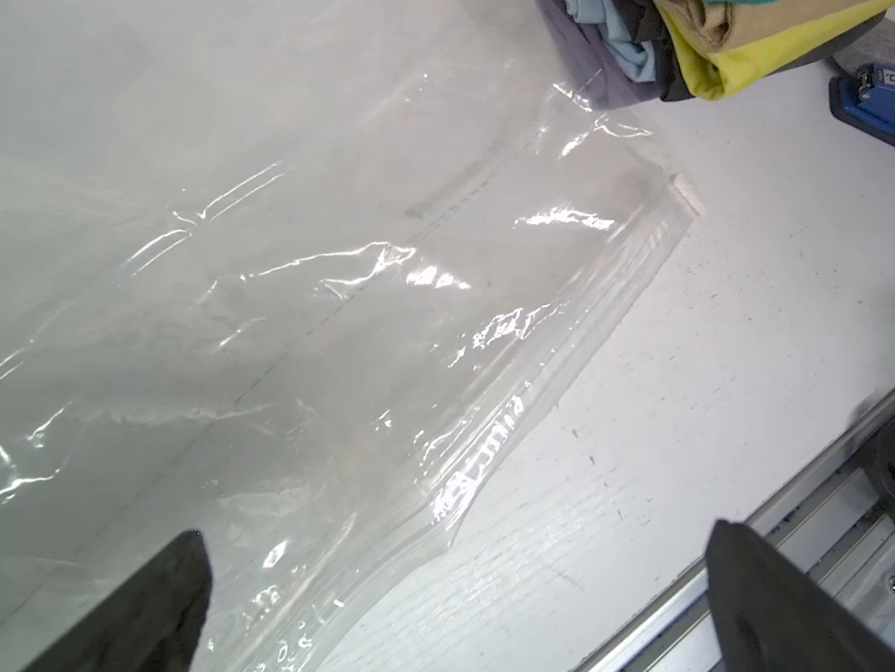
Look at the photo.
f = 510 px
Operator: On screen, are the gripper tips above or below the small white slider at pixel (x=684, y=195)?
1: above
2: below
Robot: 2: below
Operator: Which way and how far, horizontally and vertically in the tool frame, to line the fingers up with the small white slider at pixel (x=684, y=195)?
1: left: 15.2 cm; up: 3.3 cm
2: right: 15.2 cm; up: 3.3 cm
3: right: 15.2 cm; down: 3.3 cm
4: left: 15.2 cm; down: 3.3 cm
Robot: 3: right: 15.2 cm; down: 3.3 cm
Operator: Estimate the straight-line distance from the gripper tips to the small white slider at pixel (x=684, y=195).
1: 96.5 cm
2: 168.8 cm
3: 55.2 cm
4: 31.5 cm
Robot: 4: 31.5 cm
